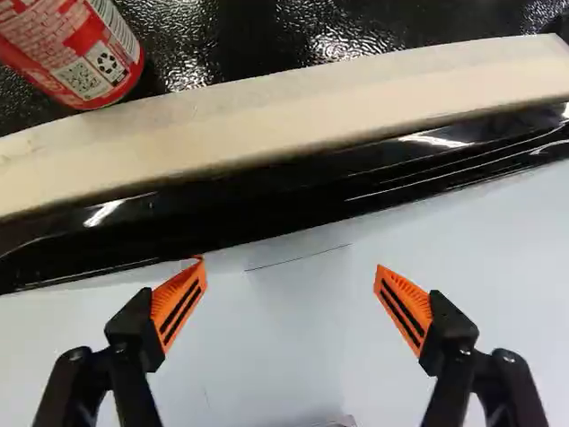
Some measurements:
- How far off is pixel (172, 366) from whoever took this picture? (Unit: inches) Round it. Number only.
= 31
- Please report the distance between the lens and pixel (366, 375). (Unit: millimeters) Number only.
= 771
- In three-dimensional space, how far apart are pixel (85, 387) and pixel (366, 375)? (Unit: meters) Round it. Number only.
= 0.95
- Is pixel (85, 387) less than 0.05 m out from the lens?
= No.
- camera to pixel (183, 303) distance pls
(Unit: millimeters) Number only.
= 144
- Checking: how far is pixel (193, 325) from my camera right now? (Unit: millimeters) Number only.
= 823
